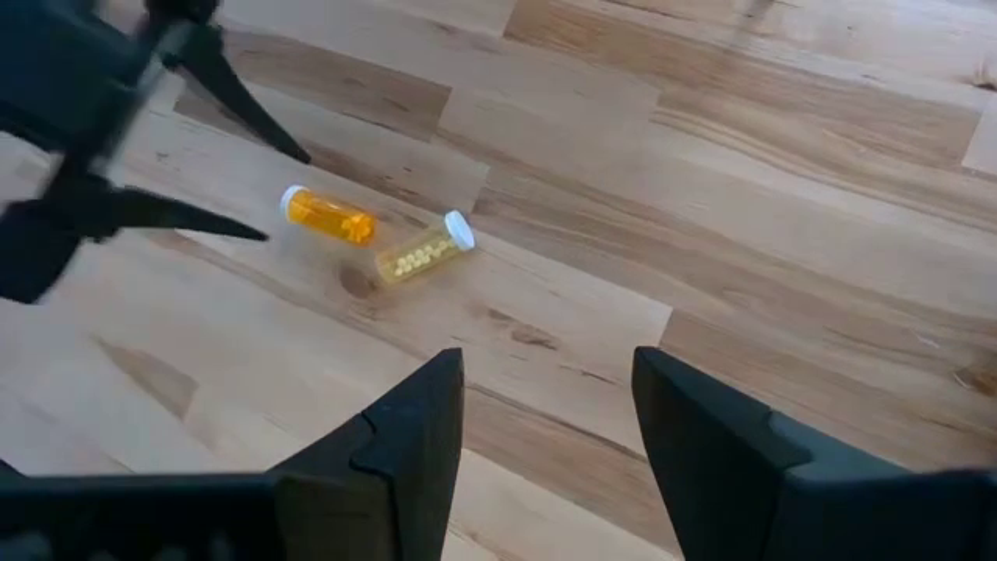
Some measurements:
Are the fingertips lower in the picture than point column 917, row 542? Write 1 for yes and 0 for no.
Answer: 0
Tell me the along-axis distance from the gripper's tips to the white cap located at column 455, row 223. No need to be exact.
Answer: 22 cm
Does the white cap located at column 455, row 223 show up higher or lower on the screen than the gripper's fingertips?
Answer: higher
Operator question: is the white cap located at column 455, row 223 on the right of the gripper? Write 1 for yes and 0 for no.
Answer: 0
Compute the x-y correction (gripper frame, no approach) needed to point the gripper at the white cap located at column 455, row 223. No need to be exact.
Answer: left: 4 cm and down: 2 cm
